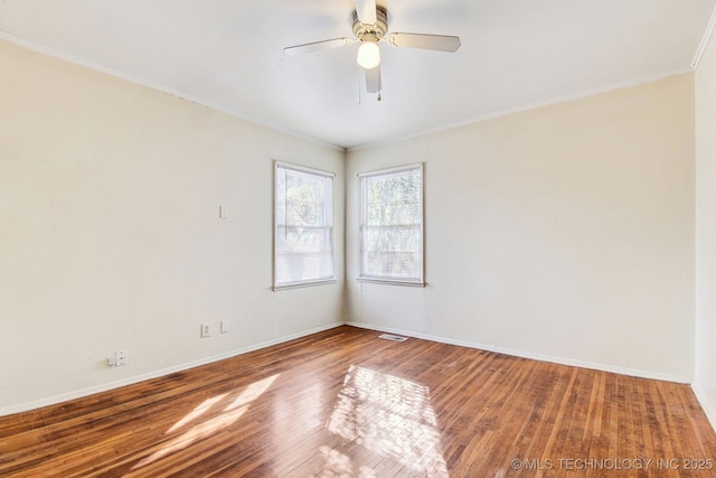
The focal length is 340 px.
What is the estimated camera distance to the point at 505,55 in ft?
8.51

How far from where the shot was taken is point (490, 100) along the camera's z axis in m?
3.42

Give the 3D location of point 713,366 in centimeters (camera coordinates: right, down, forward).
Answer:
(239, 86, 228)

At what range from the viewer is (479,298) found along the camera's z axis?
12.7 ft

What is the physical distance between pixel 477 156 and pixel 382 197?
138 cm

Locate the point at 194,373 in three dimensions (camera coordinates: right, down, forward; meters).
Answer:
(-1.53, 1.25, 3.16)

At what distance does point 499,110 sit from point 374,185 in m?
1.85

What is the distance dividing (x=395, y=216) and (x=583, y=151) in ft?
7.22

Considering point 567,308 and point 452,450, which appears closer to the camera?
point 452,450

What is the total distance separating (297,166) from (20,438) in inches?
133

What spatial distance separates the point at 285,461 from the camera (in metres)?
1.87

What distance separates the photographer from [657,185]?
294 cm

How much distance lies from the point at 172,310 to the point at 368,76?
2.68m

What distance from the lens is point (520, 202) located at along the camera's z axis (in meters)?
3.62

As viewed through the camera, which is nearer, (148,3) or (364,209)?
(148,3)

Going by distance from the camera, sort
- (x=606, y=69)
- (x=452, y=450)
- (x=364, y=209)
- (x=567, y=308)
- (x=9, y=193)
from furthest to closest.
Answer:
(x=364, y=209) > (x=567, y=308) > (x=606, y=69) > (x=9, y=193) > (x=452, y=450)

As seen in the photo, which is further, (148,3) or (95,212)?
(95,212)

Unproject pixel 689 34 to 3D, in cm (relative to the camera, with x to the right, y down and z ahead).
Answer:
(229, -141, 234)

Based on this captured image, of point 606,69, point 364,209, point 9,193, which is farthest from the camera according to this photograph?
point 364,209

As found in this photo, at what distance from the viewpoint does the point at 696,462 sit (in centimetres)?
184

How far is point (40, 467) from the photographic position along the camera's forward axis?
1.82 metres

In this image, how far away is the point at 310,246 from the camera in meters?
4.60

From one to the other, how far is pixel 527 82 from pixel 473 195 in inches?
50.4
